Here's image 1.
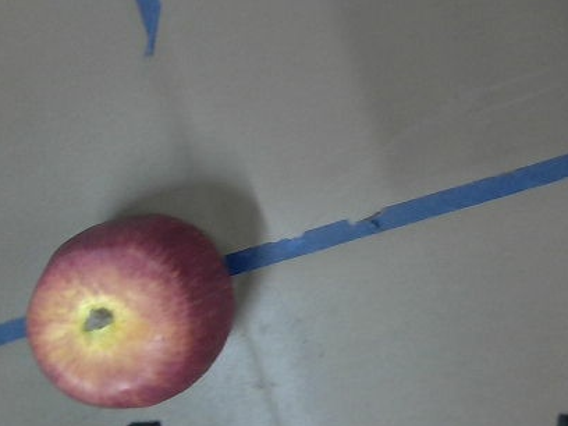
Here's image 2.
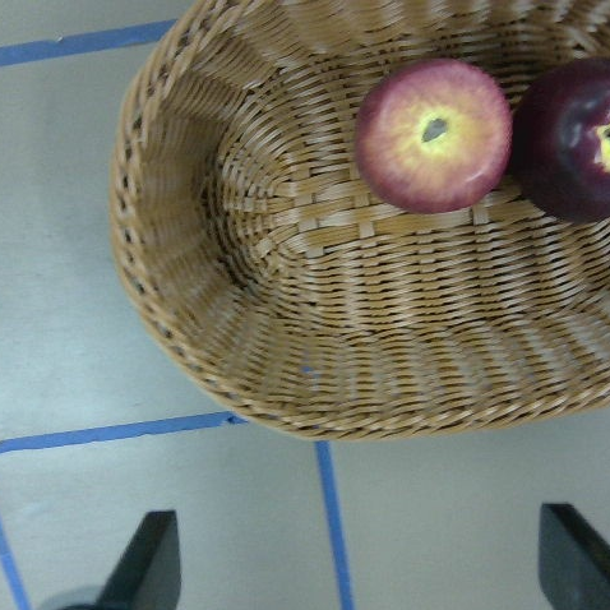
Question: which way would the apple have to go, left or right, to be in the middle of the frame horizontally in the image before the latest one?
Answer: right

